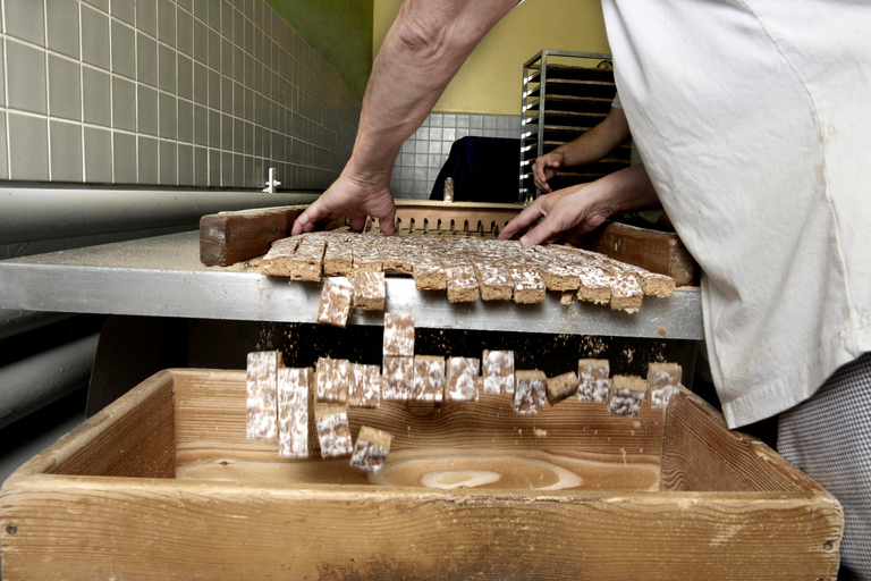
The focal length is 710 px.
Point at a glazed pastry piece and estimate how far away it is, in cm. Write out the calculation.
Position in the image: (262, 395)
Opposite edges: (260, 438), (264, 351)
Size in the image = √((264 - 260)² + (438 - 351)²) = 87 px
Actual size ≈ 9.0 cm
Depth = focal length × actual size / size in the image = 710 × 9.0 / 87 = 73.4 cm
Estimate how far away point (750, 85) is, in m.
0.702
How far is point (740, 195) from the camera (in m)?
0.722
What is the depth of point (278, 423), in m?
0.745
